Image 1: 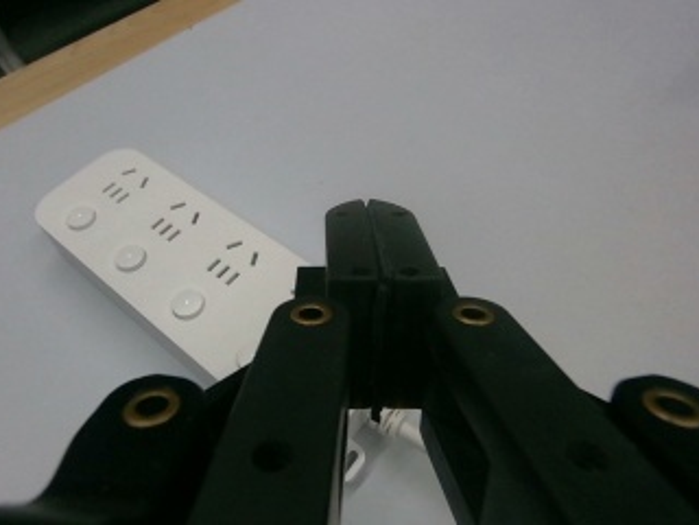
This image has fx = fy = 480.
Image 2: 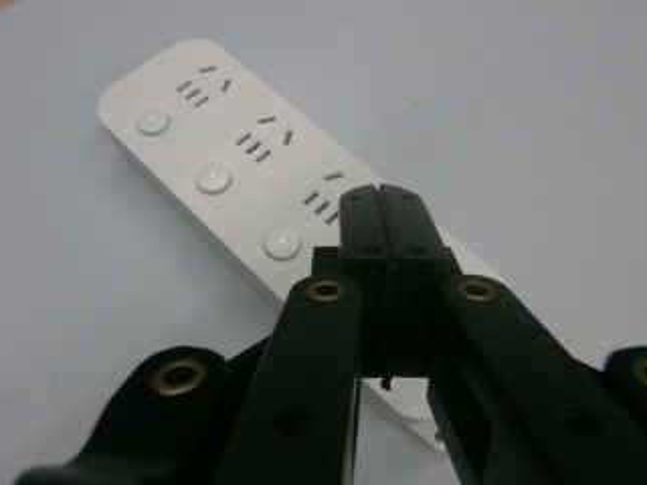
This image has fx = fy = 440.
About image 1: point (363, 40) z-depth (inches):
15.1
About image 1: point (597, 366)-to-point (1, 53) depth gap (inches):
45.2
